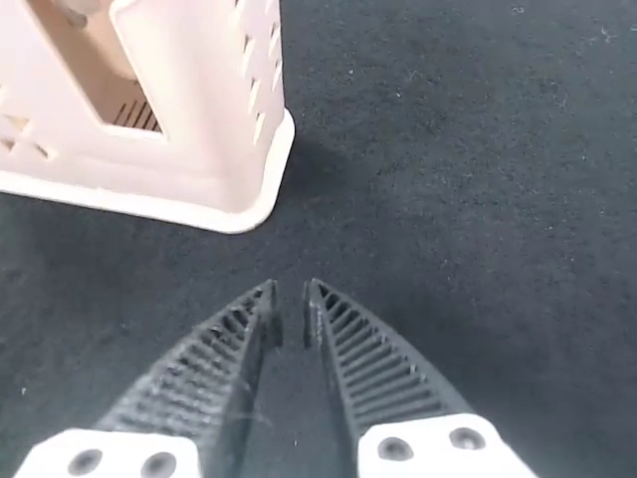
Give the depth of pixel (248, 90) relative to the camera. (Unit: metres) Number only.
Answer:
0.149
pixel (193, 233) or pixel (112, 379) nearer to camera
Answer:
pixel (112, 379)
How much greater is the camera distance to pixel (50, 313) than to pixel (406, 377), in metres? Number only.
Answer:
0.084
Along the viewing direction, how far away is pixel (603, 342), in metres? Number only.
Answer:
0.170
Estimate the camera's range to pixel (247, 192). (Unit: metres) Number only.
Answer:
0.188
